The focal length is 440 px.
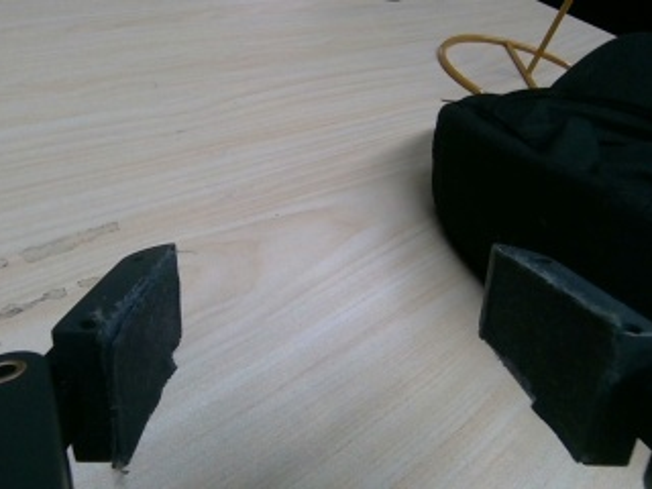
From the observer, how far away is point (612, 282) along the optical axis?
177mm

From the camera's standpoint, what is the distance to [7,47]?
26.8 cm

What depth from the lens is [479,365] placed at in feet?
0.611

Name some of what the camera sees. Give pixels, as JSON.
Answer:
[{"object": "cap", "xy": [595, 174]}]

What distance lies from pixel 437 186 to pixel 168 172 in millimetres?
141

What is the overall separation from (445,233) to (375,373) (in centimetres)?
9.8

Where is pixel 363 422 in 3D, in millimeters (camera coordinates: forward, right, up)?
(158, 13, -63)

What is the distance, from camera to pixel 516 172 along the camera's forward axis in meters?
0.195

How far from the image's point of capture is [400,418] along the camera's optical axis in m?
0.162

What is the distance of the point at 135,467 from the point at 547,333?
121 mm

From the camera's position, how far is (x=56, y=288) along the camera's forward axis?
0.538ft

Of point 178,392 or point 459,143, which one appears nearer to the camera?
point 178,392

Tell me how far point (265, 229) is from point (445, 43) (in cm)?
31.6

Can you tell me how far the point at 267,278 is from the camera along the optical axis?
0.192 meters

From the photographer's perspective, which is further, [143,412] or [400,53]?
[400,53]

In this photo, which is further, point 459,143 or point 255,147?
point 255,147

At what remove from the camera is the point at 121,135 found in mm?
234

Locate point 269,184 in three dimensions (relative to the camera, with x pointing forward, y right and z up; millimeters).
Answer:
(235, -30, 32)
